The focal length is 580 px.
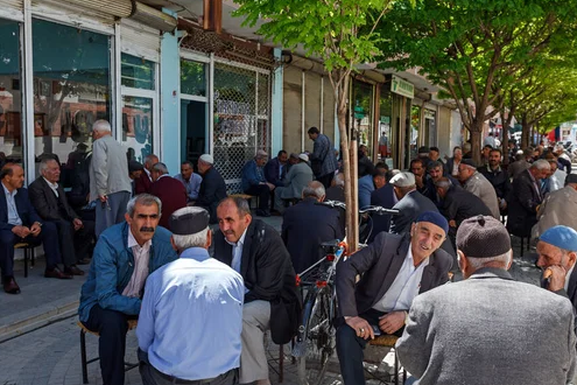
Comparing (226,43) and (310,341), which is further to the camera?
(226,43)

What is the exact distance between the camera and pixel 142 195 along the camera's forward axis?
4.31 meters

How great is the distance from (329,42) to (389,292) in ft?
7.57

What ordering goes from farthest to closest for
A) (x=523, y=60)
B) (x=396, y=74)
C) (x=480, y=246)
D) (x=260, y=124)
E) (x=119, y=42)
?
(x=396, y=74), (x=260, y=124), (x=523, y=60), (x=119, y=42), (x=480, y=246)

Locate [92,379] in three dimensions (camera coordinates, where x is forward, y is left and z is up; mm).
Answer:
(4479, 1498, -1431)

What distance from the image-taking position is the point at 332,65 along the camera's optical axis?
521 cm

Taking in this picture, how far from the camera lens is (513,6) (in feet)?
29.9

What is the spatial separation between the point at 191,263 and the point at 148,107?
7.79 metres

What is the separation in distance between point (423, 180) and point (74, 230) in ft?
17.5

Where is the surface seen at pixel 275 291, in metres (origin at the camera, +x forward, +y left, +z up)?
(4.20, 0.09, -0.71)

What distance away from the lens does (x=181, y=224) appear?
11.0ft

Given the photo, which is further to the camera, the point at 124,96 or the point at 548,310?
the point at 124,96

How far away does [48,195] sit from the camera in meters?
7.31

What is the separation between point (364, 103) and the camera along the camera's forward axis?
20374 millimetres

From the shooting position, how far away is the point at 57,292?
656 centimetres

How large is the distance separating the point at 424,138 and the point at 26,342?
89.0 ft

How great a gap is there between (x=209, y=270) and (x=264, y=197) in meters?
9.53

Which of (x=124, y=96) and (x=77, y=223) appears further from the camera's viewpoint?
(x=124, y=96)

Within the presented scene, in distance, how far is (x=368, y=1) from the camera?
467 cm

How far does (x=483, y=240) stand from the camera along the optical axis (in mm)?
2432

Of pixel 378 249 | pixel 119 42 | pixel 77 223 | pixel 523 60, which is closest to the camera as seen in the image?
pixel 378 249

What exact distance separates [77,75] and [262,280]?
6.17 meters

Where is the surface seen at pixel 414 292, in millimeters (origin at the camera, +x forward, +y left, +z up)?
(4064, -880, -696)
